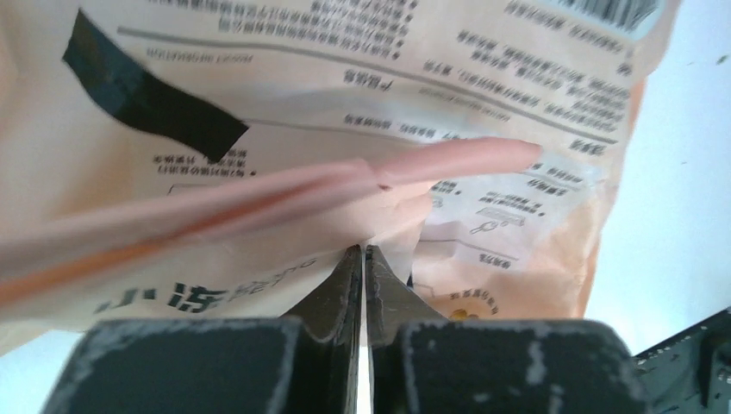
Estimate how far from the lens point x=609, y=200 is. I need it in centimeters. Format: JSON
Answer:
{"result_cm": 16.9}
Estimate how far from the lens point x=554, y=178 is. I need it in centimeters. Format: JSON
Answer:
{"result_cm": 15.9}
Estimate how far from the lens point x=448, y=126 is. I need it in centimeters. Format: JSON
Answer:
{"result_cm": 14.6}
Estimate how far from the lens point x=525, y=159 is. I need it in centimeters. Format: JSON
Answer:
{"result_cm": 15.2}
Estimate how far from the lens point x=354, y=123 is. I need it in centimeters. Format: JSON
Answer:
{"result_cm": 13.6}
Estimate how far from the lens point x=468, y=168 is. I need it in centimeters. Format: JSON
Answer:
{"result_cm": 14.9}
